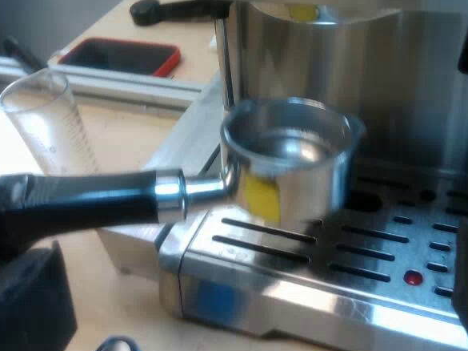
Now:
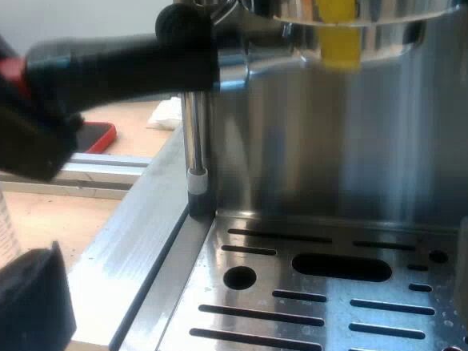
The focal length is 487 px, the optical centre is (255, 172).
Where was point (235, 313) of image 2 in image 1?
[249, 227]
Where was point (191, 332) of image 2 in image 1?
[214, 238]
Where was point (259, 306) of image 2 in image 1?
[269, 223]
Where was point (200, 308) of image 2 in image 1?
[223, 220]
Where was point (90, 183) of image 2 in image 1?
[154, 105]
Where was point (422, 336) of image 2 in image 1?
[392, 258]
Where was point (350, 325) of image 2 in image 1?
[337, 245]
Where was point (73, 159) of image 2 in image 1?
[141, 82]
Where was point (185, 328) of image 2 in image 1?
[209, 235]
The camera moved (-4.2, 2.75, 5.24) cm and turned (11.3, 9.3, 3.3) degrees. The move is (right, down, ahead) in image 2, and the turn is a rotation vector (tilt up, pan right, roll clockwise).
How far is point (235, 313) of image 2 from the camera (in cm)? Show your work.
Same point in image 1: (249, 227)
Lens distortion: small
With the camera's turn undone = (249, 227) rotated by (-11.3, -9.3, -3.3) degrees = (173, 332)
Shift in x = 173 − 235 = -62 px
Pixels from centre = 173 − 255 = -82 px
Depth = (focal length × move right − pixels from centre × move ahead) / shift = (487 × (-4.2) − (-82) × 5.24) / (-62) = (-2045.4 − (-429.68)) / (-62) = -1615.72 / (-62) = 26.1 cm
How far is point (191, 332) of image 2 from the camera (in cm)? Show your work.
Same point in image 1: (214, 238)
Lens distortion: small
With the camera's turn undone = (214, 238) rotated by (-11.3, -9.3, -3.3) degrees = (135, 348)
Shift in x = 135 − 191 = -56 px
Pixels from centre = 135 − 255 = -120 px
Depth = (focal length × move right − pixels from centre × move ahead) / shift = (487 × (-4.2) − (-120) × 5.24) / (-56) = (-2045.4 − (-628.8)) / (-56) = -1416.6 / (-56) = 25.3 cm
